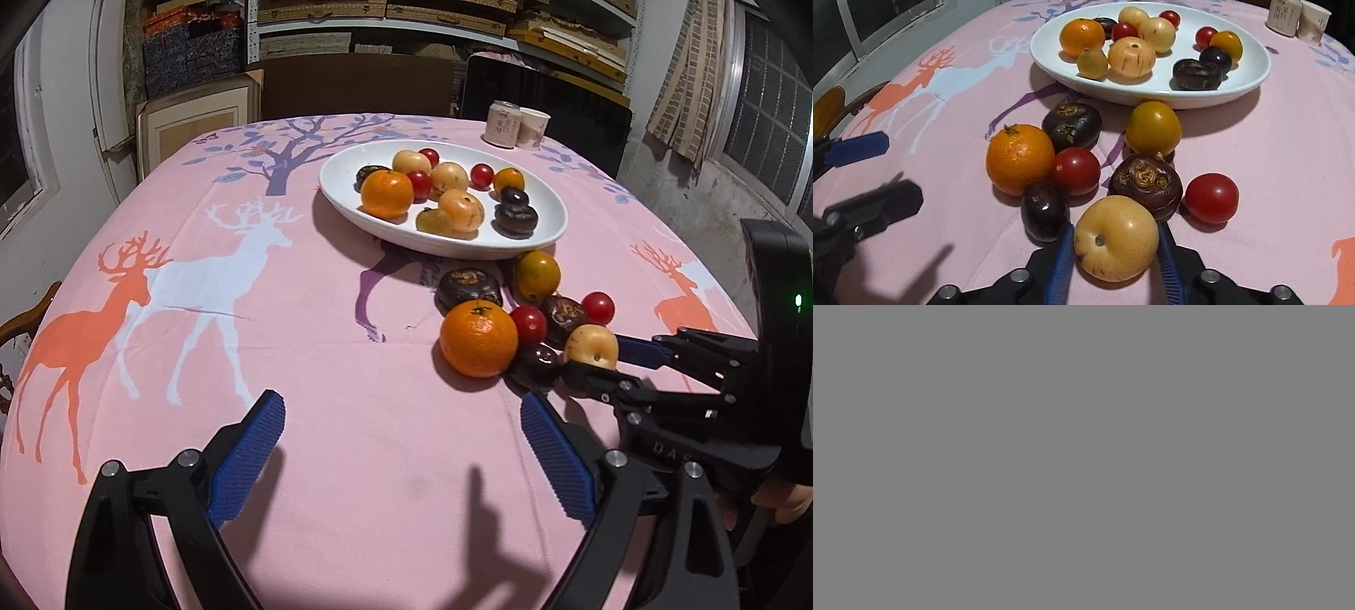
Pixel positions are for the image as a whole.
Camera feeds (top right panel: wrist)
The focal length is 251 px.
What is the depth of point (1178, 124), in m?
0.155
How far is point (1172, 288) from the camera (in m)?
0.081
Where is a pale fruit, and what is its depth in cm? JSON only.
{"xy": [1117, 243], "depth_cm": 10.4}
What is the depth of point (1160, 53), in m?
0.255
